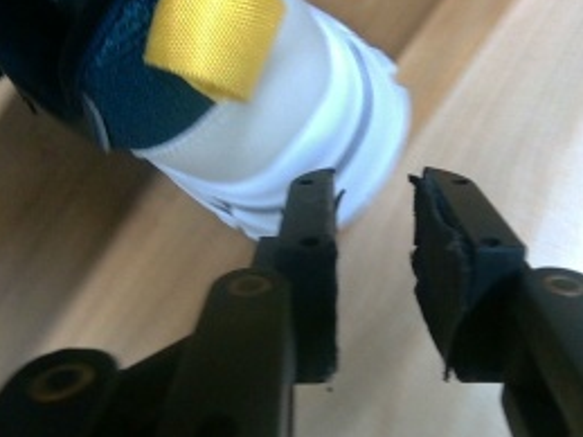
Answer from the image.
1. please estimate depth for the surface at (73,426)
about 56 mm
2. Give me the range from the camera to the surface at (368,260).
about 181 mm
3. Of the surface at (59,215) and the surface at (534,55), which one is farther from the camera?
the surface at (59,215)
4. How distant is the surface at (73,426) from the surface at (86,50)?
about 78 mm
